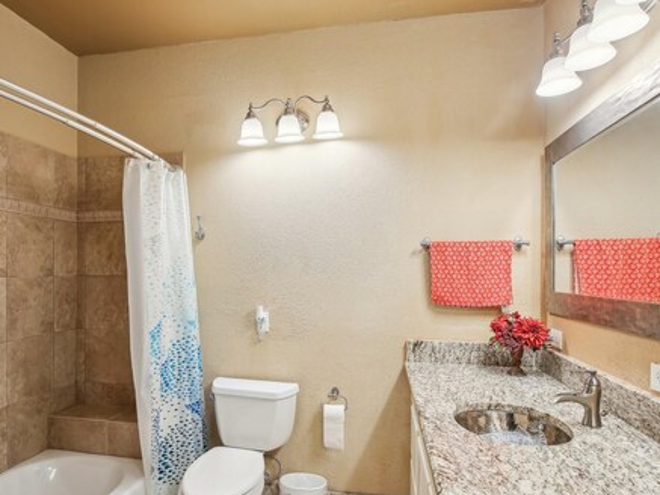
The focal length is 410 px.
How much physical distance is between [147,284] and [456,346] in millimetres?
1570

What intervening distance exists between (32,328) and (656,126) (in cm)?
272

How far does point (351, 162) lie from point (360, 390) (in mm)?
1221

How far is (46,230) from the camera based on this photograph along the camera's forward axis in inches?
84.1

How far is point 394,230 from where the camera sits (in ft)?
7.31

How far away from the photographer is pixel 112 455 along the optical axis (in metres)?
2.05

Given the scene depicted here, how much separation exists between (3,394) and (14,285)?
0.53 m

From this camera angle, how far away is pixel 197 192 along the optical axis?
2354 millimetres

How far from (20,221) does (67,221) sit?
0.34 m

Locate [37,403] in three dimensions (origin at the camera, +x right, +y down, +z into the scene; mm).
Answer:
(-1569, 835, 2013)

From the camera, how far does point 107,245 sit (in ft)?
7.72

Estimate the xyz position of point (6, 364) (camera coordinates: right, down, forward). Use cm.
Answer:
(-159, 57, 184)

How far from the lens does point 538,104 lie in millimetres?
2208

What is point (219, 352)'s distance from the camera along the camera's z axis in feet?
7.51

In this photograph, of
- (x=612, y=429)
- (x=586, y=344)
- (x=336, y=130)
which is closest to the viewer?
(x=612, y=429)

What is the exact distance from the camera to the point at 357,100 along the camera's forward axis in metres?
2.29

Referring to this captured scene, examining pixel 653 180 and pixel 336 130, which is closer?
pixel 653 180

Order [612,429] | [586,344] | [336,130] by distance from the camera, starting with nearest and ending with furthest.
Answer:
[612,429], [586,344], [336,130]

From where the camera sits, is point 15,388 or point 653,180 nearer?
point 653,180

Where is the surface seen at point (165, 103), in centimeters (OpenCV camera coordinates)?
(-98, -85, 240)

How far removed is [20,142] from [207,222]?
3.36ft

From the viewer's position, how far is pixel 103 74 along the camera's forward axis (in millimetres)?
2461

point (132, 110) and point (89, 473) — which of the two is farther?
point (132, 110)
